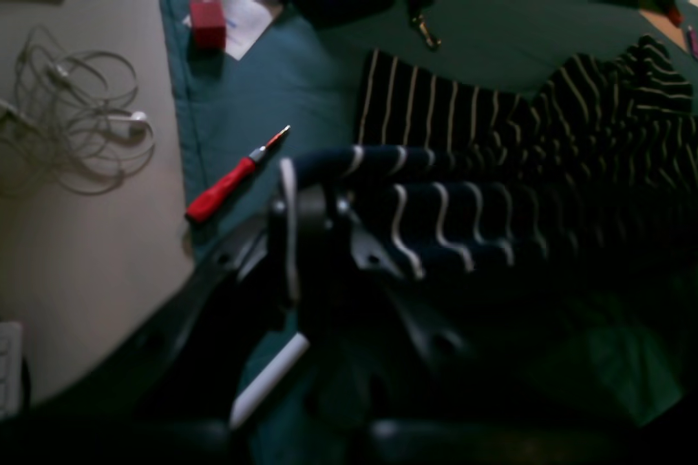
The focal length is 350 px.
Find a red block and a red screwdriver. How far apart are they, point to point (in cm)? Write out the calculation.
Red block: at (208, 22), depth ≈ 34.3 cm
Red screwdriver: at (232, 177), depth ≈ 32.6 cm
Gap across the image ≈ 15.7 cm
Depth gap = 34.3 − 32.6 = 1.7 cm
Total distance = √(gap across the image² + depth gap²) = √(15.7² + 1.7²) = 15.8 cm
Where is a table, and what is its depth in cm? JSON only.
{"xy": [246, 97], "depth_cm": 36.3}
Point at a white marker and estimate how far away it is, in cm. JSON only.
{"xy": [269, 381], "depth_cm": 29.4}
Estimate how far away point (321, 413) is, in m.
0.302
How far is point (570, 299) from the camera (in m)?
0.382
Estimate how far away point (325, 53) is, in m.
0.400
